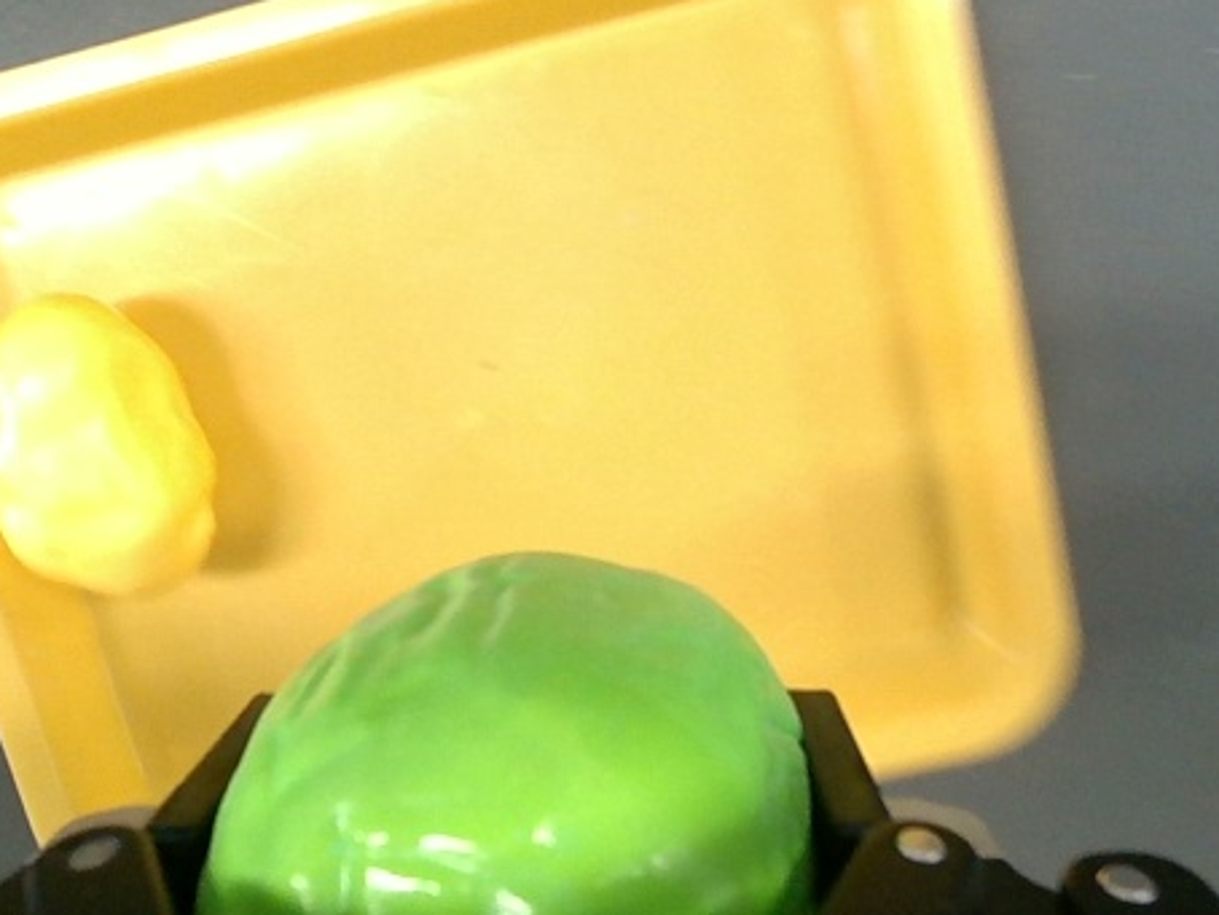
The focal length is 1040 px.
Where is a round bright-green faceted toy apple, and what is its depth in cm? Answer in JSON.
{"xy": [503, 792], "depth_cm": 10.7}
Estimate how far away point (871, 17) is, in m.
0.30
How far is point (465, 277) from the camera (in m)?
0.32
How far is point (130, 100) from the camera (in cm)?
29.3
